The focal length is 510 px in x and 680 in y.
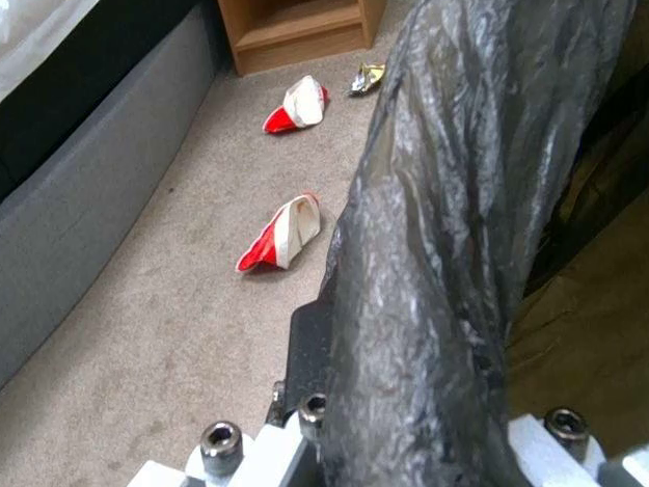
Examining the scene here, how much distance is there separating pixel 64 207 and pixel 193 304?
0.245m

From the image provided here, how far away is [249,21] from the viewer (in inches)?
51.62

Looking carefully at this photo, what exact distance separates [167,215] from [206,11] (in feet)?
1.470

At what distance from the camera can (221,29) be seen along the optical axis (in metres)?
1.285

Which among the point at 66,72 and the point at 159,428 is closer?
the point at 159,428

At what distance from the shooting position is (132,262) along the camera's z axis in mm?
865

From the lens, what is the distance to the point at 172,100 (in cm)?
104.1

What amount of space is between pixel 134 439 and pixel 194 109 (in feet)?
2.232

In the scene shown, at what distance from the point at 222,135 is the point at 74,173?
354mm

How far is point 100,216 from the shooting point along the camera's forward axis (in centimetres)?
84.8

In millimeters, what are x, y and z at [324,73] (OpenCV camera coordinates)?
(0, -294, 1176)

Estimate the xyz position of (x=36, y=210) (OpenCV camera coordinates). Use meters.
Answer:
(-0.429, -0.037, 0.752)

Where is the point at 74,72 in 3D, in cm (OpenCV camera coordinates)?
(-41.0, -21.1, 82.9)

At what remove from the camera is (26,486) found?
0.606 metres

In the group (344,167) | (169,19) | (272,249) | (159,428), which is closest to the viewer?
(159,428)

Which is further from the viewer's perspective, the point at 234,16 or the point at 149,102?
the point at 234,16

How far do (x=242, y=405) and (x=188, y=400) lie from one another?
7.8 cm

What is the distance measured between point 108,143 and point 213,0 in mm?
495

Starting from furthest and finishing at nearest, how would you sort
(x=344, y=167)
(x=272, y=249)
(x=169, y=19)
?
1. (x=169, y=19)
2. (x=344, y=167)
3. (x=272, y=249)

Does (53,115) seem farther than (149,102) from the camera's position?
No

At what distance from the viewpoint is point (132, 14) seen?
3.138 feet

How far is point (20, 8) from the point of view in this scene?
0.711m

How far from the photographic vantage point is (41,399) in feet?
2.308
